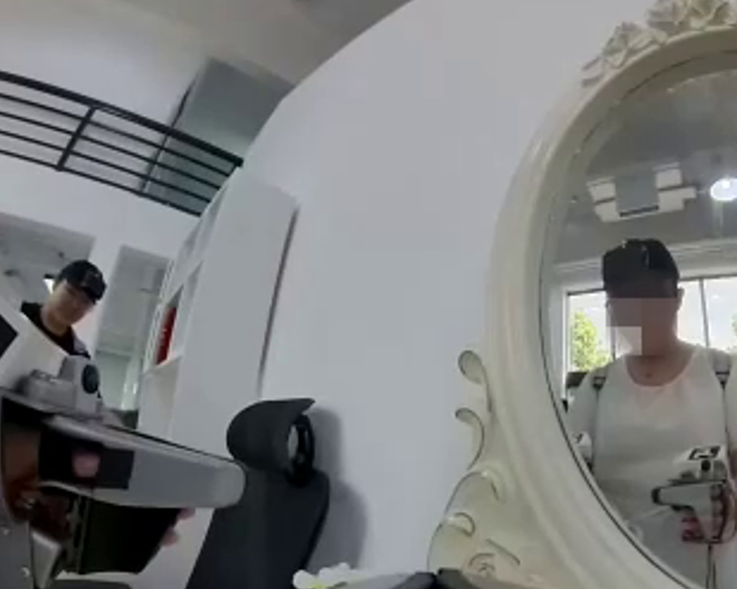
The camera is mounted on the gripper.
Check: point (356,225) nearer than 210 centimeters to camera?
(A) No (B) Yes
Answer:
(B) Yes
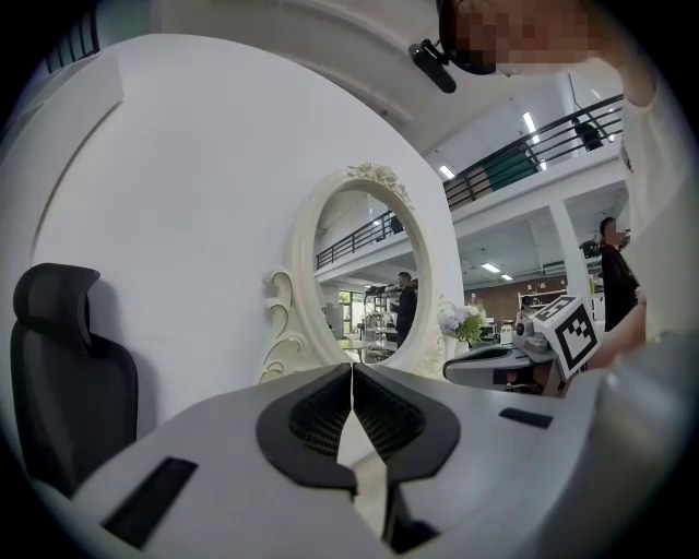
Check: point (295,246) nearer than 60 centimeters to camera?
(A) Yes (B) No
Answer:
(A) Yes
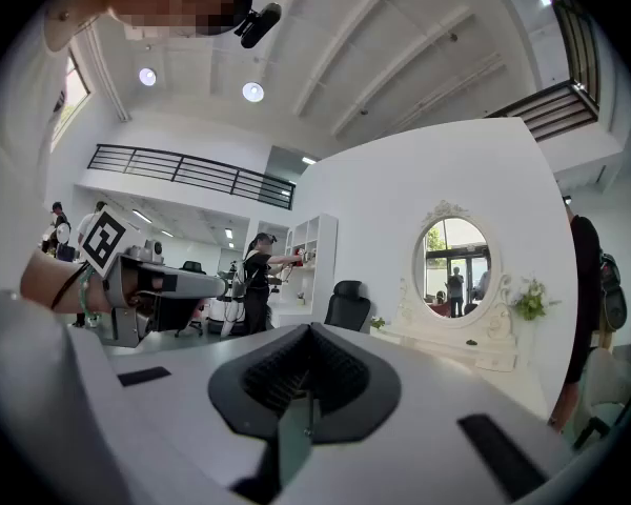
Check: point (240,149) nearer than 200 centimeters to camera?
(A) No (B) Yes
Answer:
(A) No
